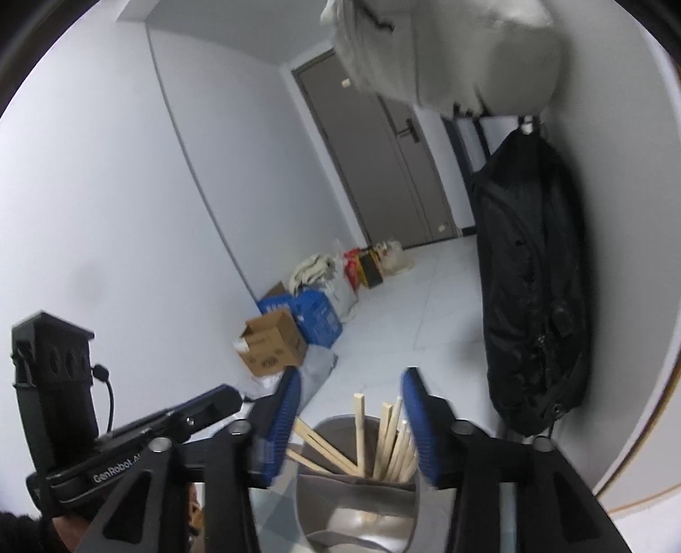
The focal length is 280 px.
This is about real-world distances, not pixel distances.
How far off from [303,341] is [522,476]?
4.052 ft

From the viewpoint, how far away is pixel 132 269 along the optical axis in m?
0.863

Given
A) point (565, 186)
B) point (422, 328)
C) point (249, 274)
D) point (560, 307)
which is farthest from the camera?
point (249, 274)

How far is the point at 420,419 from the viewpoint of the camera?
85 mm

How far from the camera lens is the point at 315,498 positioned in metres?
0.182

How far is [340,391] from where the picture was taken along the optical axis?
1077 mm

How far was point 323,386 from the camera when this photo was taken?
115.1cm

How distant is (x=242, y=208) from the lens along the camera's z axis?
4.746 feet

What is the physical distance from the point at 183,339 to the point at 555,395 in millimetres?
1202

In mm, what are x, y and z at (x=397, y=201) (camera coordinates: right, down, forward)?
(484, -649, 2296)

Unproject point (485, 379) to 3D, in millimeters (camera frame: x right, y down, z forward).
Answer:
(496, 345, 807)

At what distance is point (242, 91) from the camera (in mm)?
1565

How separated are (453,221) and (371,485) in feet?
7.522

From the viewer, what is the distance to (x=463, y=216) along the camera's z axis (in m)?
2.103

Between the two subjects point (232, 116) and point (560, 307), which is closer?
point (560, 307)

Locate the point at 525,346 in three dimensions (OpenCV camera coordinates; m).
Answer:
(0.219, 0.079, 0.268)

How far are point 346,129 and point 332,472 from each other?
2.430 m

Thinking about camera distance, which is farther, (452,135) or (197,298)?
(197,298)

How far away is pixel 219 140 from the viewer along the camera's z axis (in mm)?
1357

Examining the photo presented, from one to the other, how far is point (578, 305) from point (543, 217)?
112 mm

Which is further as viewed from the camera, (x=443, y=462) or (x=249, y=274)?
(x=249, y=274)

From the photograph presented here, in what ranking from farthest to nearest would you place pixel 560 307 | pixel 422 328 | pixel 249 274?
pixel 249 274 > pixel 422 328 > pixel 560 307

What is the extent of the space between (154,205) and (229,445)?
4.123ft
